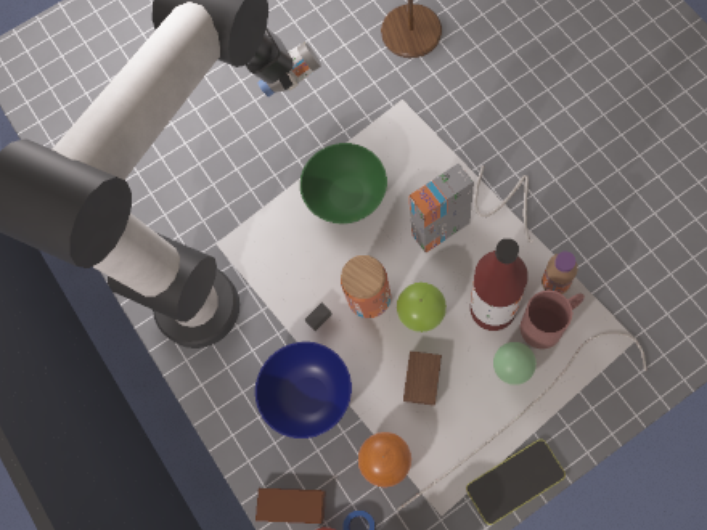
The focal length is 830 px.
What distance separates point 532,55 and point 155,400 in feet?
3.931

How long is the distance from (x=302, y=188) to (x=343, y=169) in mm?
88

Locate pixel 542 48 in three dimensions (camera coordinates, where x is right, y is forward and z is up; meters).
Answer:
(0.343, 1.495, 0.394)

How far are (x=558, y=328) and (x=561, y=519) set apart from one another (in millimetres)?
725

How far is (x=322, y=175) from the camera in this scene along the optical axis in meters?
1.440

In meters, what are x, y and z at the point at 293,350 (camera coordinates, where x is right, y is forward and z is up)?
(-0.094, 1.321, -0.135)

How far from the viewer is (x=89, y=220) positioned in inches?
34.36

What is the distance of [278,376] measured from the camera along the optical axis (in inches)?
52.56

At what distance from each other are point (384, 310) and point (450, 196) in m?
0.237

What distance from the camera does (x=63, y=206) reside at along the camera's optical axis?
85.2cm

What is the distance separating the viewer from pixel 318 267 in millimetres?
1406

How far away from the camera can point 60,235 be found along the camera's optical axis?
2.809 ft

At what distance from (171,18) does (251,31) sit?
0.358 feet

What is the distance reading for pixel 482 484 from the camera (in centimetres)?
126.5

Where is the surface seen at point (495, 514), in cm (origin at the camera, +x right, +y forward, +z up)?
(21.4, 125.0, -37.6)

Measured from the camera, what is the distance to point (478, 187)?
55.79 inches

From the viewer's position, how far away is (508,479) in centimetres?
126.3
